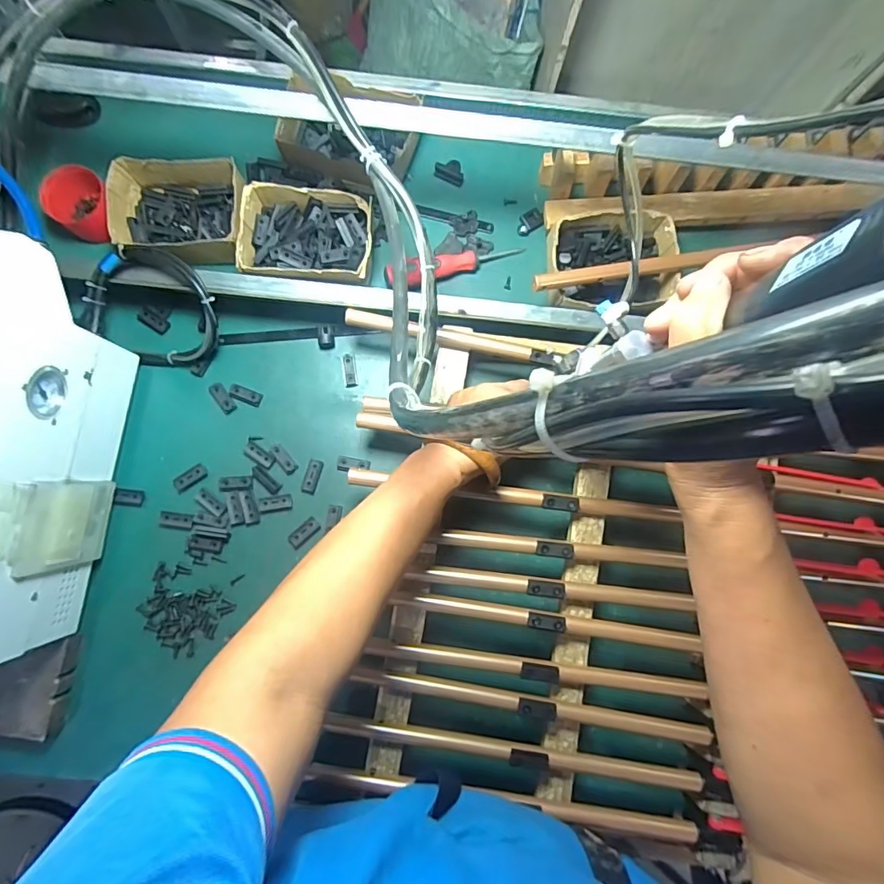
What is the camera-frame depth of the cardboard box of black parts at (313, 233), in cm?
55.7
